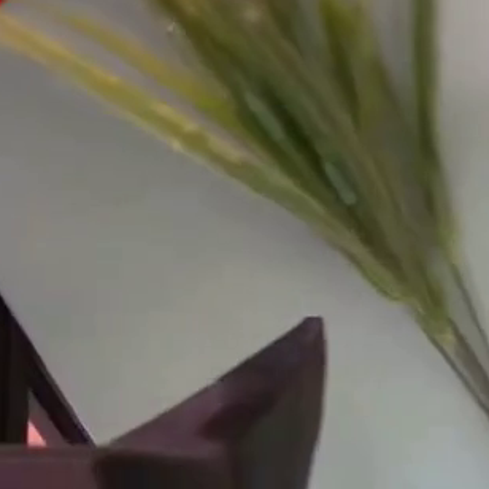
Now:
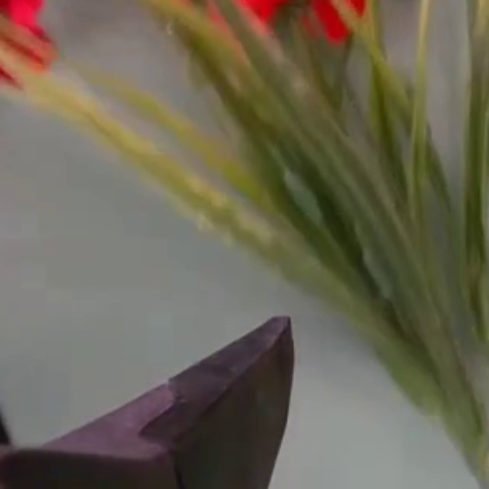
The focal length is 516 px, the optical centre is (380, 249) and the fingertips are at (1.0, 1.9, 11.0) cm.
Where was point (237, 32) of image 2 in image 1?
out of view
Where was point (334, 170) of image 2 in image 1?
[292, 90]
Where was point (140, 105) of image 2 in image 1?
[106, 39]
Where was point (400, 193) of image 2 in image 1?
[353, 105]
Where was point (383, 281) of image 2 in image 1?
[344, 190]
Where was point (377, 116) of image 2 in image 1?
[327, 37]
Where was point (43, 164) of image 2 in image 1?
[22, 102]
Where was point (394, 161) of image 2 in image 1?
[346, 77]
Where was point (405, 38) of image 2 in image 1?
out of view
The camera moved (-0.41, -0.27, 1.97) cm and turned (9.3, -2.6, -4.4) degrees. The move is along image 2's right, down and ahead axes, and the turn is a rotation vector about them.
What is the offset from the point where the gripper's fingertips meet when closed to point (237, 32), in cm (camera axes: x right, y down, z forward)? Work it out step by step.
In image 1: out of view, so can't triangulate
Estimated depth ≈ 11.0 cm
Right of the camera = (x − centre x) × depth ÷ focal length = (237 − 380) × 11.0 ÷ 516 = -3.0 cm
Down from the camera = (y − centre y) × depth ÷ focal length = (32 − 249) × 11.0 ÷ 516 = -4.6 cm
From the fingertips = (right, down, depth) − fingertips = (-3.0, -4.6, 11.0) − (1.0, 1.9, 11.0) = (-4.0, -6.5, 0.0) cm
Would closing now pinch that exact spot? no
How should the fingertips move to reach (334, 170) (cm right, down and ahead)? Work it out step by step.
In image 1: (292, 90)
Lens distortion: small
Without the rotation = (292, 90) rotated by (-9.3, 2.6, 4.4) degrees = (327, 174)
Parallax in x = 327 − 334 = -7 px, too small to triangulate
Estimated depth ≈ 12.2 cm
Right of the camera = (x − centre x) × depth ÷ focal length = (334 − 380) × 12.2 ÷ 516 = -1.1 cm
Down from the camera = (y − centre y) × depth ÷ focal length = (170 − 249) × 12.2 ÷ 516 = -1.9 cm
From the fingertips = (right, down, depth) − fingertips = (-1.1, -1.9, 12.2) − (1.0, 1.9, 11.0) = (-2.1, -3.8, 1.2) cm
Would closing now pinch that exact spot? no
